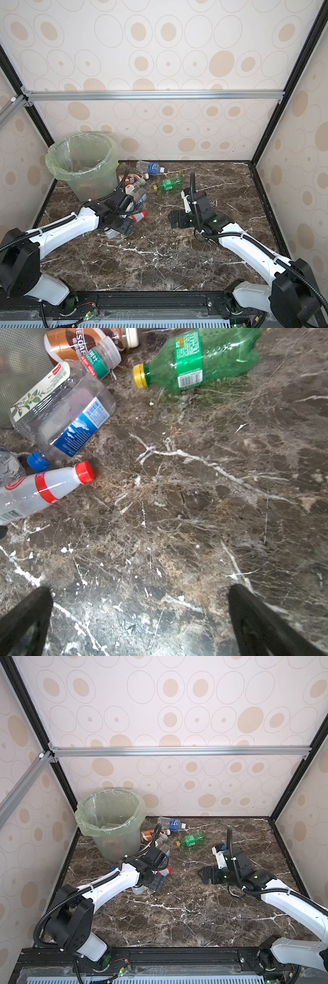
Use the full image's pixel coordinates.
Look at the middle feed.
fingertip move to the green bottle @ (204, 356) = right 82 mm, then up 123 mm, then forward 206 mm
